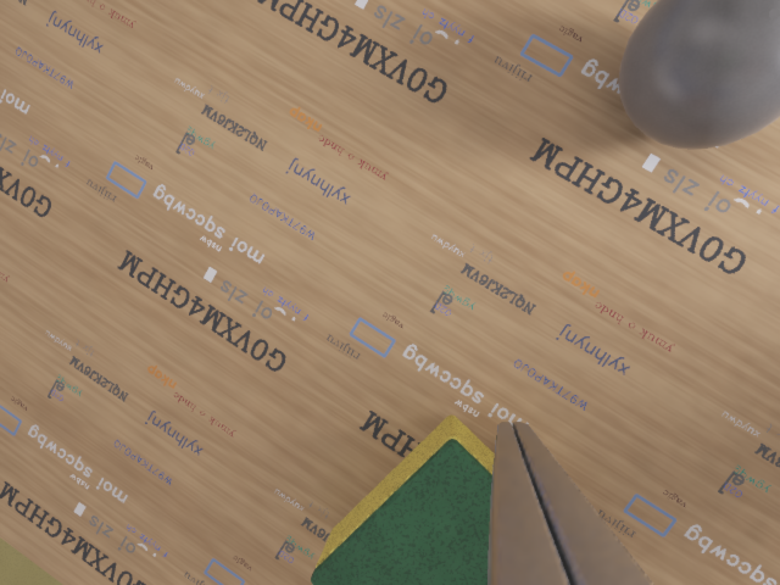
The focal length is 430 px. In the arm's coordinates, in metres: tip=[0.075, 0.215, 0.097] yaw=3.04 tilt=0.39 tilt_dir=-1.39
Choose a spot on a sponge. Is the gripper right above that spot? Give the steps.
Sponge: at (419, 519)
Spot straight below the gripper: (482, 360)
Error right in the picture ~ -0.027 m
Error up in the picture ~ -0.060 m
Picture right, in the arm's axes = (cos(yaw), sin(yaw)) = (cos(3.04), sin(3.04)) = (-0.995, 0.101)
Picture up, in the arm's axes = (-sin(yaw), cos(yaw)) = (-0.101, -0.995)
Move = error right * picture right + error up * picture up = -0.027 * (-0.995, 0.101) + (-0.060) * (-0.101, -0.995) = (0.033, 0.057) m
Target = tip + move = (0.075, 0.215) + (0.033, 0.057) = (0.108, 0.272) m
Length of the move = sqrt(0.033**2 + 0.057**2) = 0.066 m
Lined up (within 0.02 m)? 0.066 >= 0.02, so no
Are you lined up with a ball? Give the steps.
Ball: at (703, 71)
Spot straight below the gripper: (482, 360)
Error right in the picture ~ 0.063 m
Error up in the picture ~ 0.108 m
Picture right, in the arm's axes = (cos(yaw), sin(yaw)) = (cos(3.04), sin(3.04)) = (-0.995, 0.101)
Picture up, in the arm's axes = (-sin(yaw), cos(yaw)) = (-0.101, -0.995)
Move = error right * picture right + error up * picture up = 0.063 * (-0.995, 0.101) + 0.108 * (-0.101, -0.995) = (-0.074, -0.101) m
Target = tip + move = (0.075, 0.215) + (-0.074, -0.101) = (0.001, 0.114) m
Length of the move = sqrt((-0.074)**2 + (-0.101)**2) = 0.125 m
Lined up (within 0.02 m)? 0.125 >= 0.02, so no
